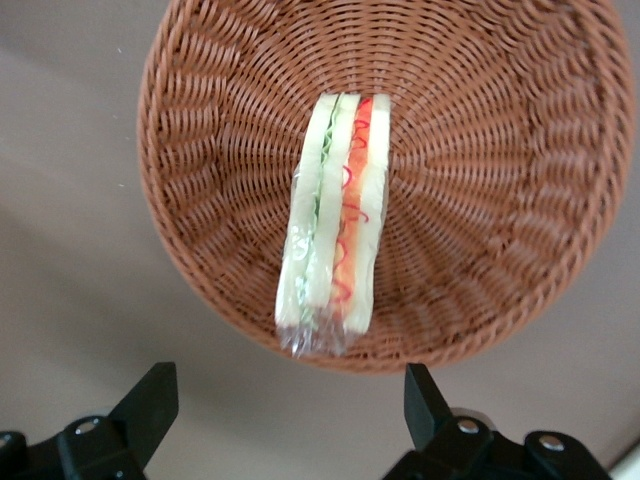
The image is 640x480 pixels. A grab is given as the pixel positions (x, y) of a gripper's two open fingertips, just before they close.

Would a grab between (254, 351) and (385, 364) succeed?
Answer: No

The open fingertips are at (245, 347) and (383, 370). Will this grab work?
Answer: No

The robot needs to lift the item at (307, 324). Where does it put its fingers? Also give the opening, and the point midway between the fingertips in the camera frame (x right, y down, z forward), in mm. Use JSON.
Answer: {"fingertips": [[270, 233], [393, 270]], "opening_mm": 69, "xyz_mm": [5, 4, 211]}

